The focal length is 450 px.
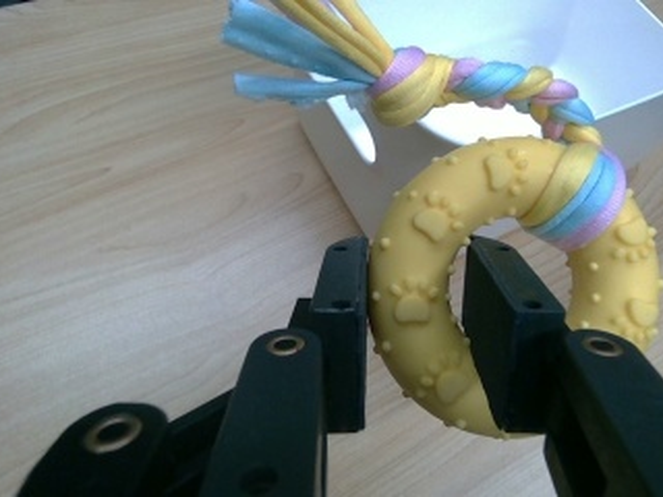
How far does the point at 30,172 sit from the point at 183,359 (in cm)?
16.9

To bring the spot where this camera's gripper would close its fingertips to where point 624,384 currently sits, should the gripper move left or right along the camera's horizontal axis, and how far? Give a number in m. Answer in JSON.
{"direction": "right", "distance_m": 0.020}

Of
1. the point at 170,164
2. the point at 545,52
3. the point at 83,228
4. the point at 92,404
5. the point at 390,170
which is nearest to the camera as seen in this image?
the point at 390,170

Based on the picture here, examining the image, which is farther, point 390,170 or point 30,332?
point 30,332

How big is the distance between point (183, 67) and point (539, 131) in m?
0.293

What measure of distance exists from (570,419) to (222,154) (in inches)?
12.10

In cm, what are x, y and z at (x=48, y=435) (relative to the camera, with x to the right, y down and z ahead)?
(-15.1, 10.1, 25.5)

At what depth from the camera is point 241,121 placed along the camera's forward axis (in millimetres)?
348

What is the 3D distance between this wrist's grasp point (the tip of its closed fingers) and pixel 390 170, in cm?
10.9

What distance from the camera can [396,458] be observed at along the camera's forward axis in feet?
0.842

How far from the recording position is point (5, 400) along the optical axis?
26.1cm

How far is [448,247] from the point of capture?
8.6cm

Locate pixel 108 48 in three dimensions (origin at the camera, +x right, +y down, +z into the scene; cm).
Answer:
(-17.4, -15.8, 37.0)

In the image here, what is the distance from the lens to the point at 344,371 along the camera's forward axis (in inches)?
3.03

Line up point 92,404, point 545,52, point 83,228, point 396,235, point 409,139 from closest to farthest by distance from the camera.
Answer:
point 396,235 → point 409,139 → point 92,404 → point 83,228 → point 545,52

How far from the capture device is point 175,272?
0.296m

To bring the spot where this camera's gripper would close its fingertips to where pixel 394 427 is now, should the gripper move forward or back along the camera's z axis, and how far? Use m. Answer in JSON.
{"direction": "forward", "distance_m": 0.151}

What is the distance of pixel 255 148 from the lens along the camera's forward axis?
0.339 meters

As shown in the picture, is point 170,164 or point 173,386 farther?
point 170,164

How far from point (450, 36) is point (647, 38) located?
14.6 cm

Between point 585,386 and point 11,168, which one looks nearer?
point 585,386

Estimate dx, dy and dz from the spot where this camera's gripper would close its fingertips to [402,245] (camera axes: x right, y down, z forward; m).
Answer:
(-0.006, -0.008, -0.026)

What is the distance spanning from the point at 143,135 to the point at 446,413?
0.317 meters

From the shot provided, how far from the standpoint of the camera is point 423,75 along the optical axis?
90 mm

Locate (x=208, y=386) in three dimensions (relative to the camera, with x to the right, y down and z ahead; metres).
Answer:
(-0.071, 0.080, 0.268)

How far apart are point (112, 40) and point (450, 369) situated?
397 mm

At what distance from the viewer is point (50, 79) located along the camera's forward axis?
353 mm
